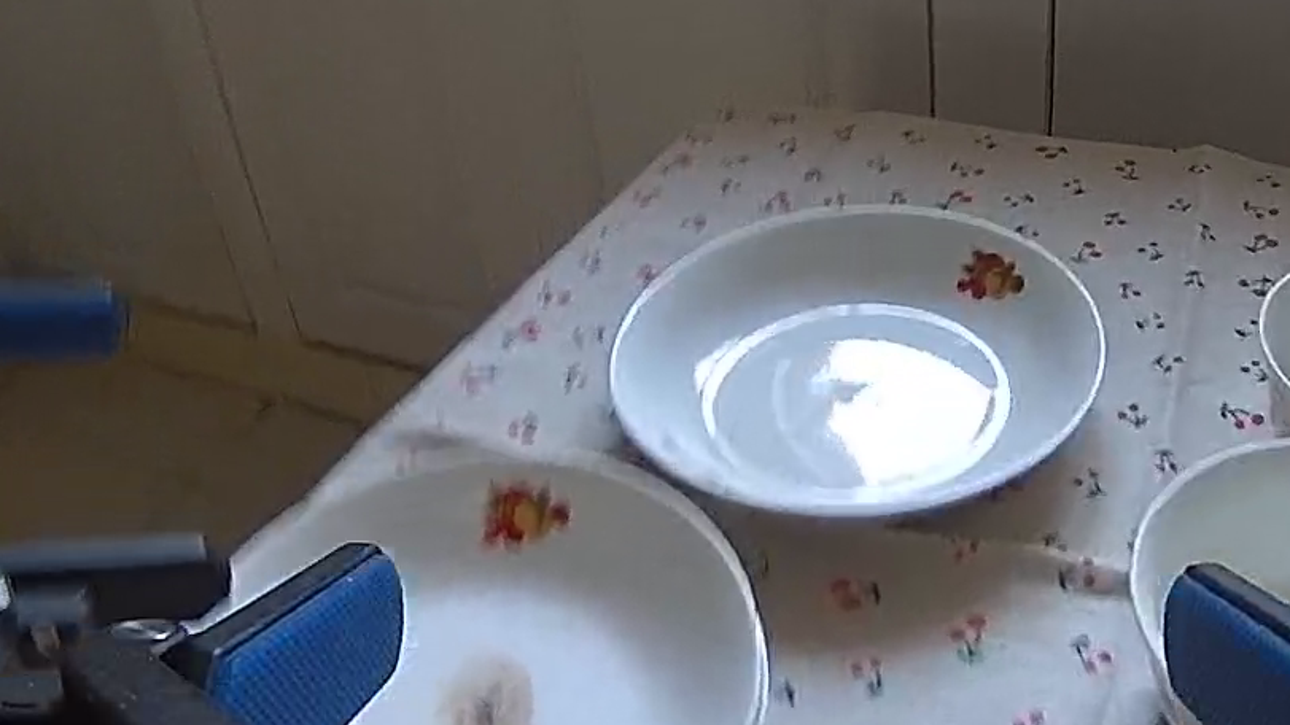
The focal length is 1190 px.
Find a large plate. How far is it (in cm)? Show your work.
Location: (823, 364)
Endpoints: (613, 362), (1103, 362)
Apparent size = 1103 - 613 = 490 px
True size ≈ 18.0 cm
Distance = focal length · true size / apparent size = 1190 · 18.0 / 490 = 43.7 cm
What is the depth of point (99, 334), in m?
0.256
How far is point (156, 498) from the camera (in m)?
1.249
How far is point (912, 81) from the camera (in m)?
0.847
